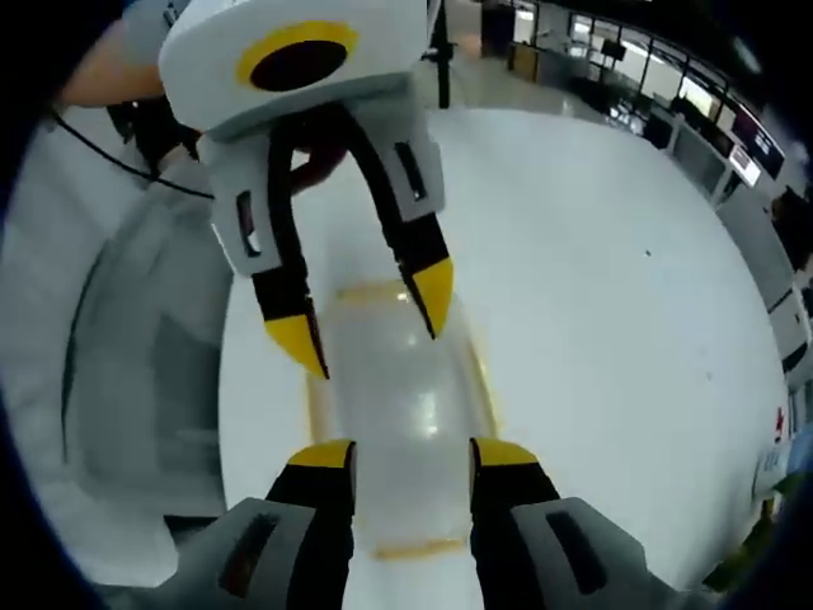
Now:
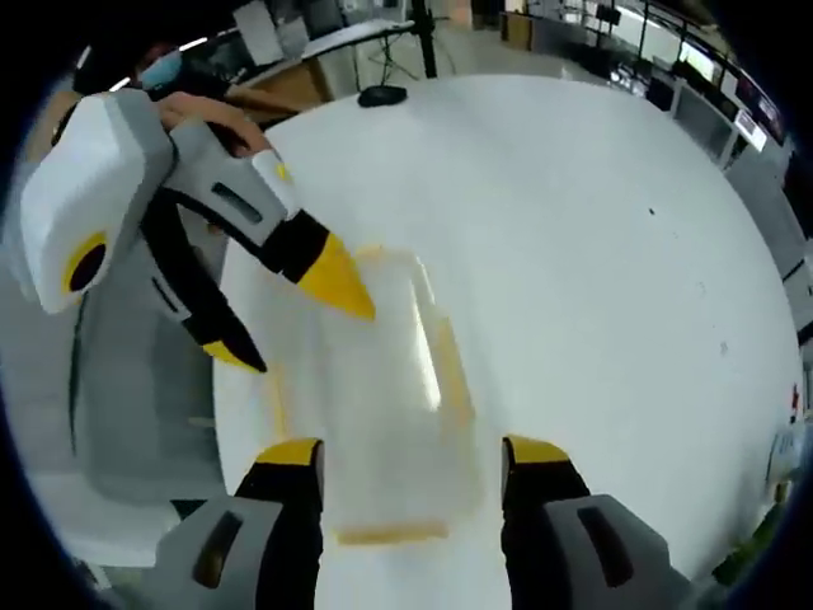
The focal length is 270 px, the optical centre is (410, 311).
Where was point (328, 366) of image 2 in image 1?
[345, 384]
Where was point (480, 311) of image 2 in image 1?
[493, 338]
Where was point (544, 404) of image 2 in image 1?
[549, 424]
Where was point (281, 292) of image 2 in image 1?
hidden
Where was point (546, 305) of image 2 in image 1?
[552, 334]
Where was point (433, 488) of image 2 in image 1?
[448, 502]
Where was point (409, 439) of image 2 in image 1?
[426, 456]
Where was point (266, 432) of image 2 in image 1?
[275, 447]
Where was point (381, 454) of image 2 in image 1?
[398, 470]
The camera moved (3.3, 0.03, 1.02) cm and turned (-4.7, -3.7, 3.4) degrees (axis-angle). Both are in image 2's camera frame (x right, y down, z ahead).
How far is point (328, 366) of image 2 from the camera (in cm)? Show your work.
In image 1: (345, 384)
Lens distortion: small
Corrected for the turn = (345, 384) rotated by (4.7, 3.7, -3.4) degrees = (368, 363)
Parallax in x = 368 - 328 = 40 px
Pixels from centre = 368 - 410 = -42 px
Depth = (focal length × move right - pixels from centre × move ahead) / parallax = (270 × 3.3 - (-42) × 1.02) / 40 = (891 - (-42.84)) / 40 = 933.84 / 40 = 23.3 cm
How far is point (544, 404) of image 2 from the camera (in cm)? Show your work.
In image 1: (549, 424)
Lens distortion: too large to triangulate
Depth ≈ 19.0 cm
